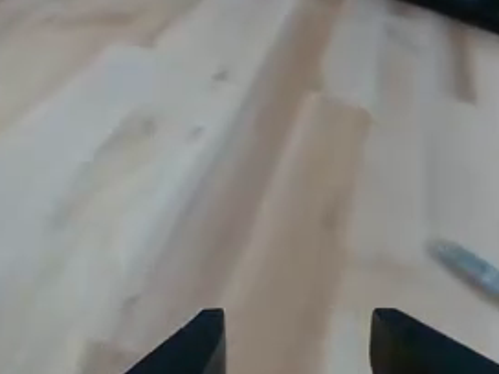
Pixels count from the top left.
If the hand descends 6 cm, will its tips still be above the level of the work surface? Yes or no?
Yes
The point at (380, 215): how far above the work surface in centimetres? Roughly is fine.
0 cm
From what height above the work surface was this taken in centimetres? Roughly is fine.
18 cm
